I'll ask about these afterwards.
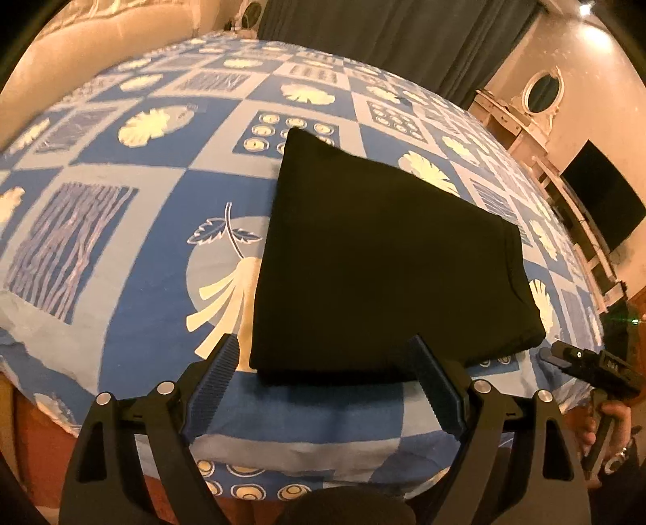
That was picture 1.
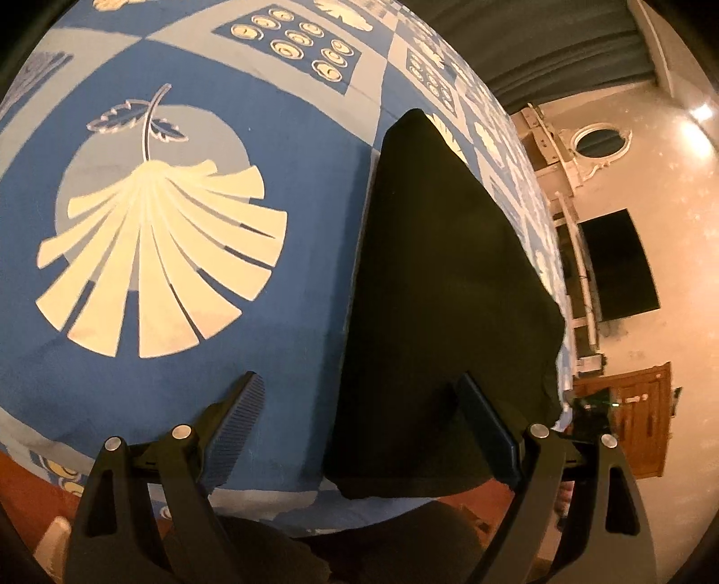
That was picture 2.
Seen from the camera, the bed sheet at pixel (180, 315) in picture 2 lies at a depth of 10 centimeters.
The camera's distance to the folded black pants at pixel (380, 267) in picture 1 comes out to 17 centimeters.
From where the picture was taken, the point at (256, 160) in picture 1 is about 27 centimeters away.
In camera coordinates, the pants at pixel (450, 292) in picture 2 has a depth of 15 centimeters.
